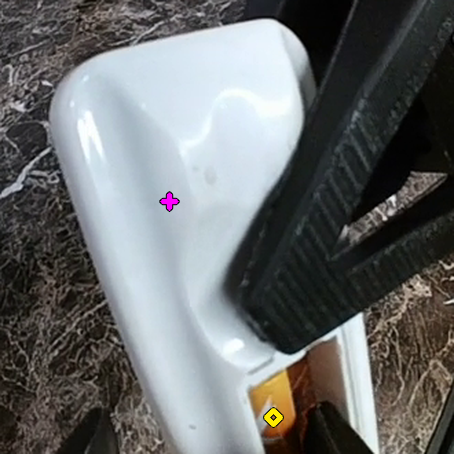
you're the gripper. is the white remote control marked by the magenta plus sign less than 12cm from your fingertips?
yes
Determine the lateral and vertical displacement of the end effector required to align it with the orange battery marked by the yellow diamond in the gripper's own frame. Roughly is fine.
right: 1cm; up: 1cm
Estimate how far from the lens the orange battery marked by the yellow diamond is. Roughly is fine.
8cm
